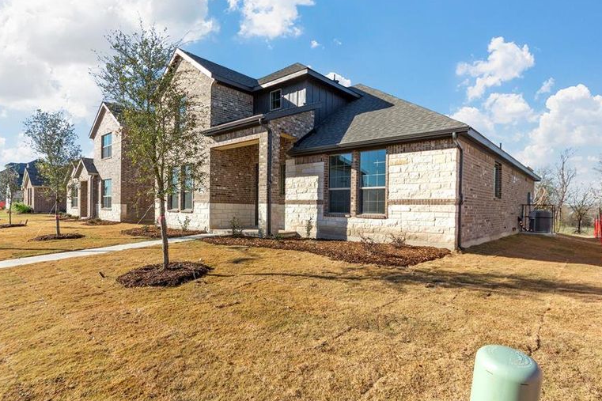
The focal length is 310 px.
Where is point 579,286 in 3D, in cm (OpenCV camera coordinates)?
(543, 169, 632)

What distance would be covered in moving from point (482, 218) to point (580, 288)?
584 cm

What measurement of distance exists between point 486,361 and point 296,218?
11.7m

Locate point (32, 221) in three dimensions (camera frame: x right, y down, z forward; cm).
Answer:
(-1928, 152, 2125)

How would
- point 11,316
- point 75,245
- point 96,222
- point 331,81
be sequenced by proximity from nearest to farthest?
point 11,316 → point 75,245 → point 331,81 → point 96,222

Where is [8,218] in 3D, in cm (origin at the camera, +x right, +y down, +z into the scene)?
(-2423, 150, 2446)

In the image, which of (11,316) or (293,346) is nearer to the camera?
(293,346)

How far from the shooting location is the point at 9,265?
7440mm

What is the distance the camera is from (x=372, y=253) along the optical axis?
29.8 ft

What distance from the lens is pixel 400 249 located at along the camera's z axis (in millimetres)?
9807

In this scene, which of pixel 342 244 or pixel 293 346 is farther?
pixel 342 244

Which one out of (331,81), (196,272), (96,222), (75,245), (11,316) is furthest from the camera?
(96,222)

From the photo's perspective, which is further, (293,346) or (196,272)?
(196,272)

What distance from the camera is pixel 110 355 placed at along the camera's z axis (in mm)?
3235

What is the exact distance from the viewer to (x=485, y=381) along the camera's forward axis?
5.39 feet

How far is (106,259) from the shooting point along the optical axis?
8.22m

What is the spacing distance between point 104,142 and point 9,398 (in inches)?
1014

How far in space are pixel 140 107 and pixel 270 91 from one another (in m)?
10.7

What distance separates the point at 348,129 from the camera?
12.9 m

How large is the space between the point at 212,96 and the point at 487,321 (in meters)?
14.3

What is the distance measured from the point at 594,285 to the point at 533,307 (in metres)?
2.70

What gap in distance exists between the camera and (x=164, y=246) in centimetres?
659

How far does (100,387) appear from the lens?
2.69 m
